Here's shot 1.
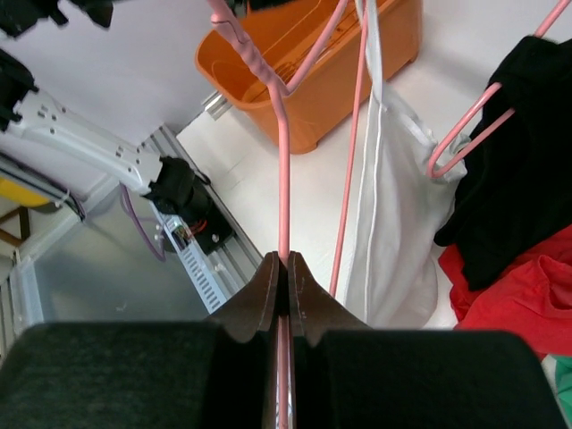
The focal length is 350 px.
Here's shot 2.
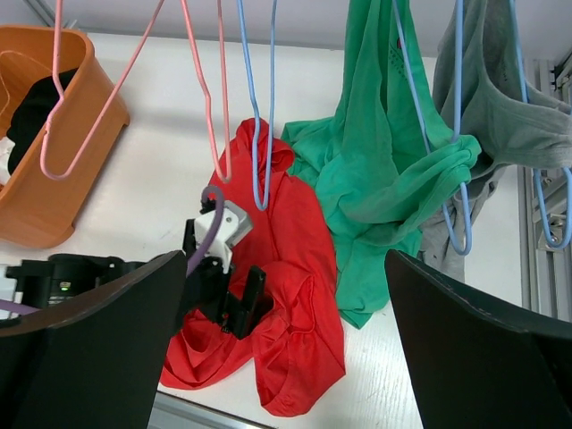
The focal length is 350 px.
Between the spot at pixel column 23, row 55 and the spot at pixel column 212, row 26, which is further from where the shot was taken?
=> spot at pixel column 212, row 26
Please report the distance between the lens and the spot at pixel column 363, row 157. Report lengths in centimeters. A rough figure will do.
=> 51
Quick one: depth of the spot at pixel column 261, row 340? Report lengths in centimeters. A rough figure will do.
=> 47
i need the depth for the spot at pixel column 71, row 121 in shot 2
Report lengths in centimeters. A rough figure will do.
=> 56
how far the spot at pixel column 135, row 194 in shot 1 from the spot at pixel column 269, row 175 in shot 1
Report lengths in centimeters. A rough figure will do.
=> 35
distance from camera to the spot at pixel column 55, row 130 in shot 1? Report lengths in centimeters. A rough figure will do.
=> 46
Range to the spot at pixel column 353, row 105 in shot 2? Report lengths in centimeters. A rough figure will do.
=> 46
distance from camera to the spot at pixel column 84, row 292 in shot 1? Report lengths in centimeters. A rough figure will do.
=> 74
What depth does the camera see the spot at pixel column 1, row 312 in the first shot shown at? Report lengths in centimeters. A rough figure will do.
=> 81
